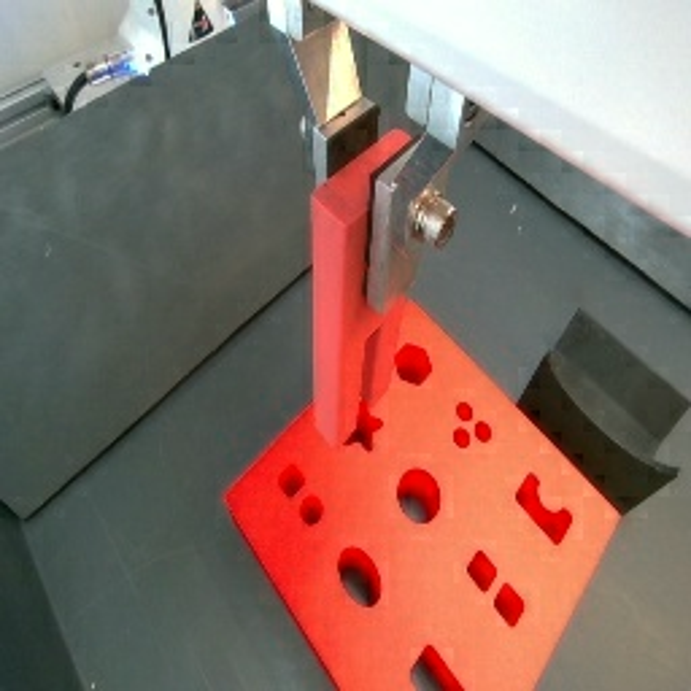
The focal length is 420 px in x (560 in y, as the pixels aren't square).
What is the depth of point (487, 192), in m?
0.581
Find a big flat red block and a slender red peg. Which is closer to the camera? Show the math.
Big flat red block: pixel (433, 554), depth ≈ 32.5 cm
Slender red peg: pixel (338, 314), depth ≈ 14.4 cm
Depths: 14.4 < 32.5
Closer: slender red peg
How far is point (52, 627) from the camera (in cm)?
33.7
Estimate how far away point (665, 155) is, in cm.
6.1
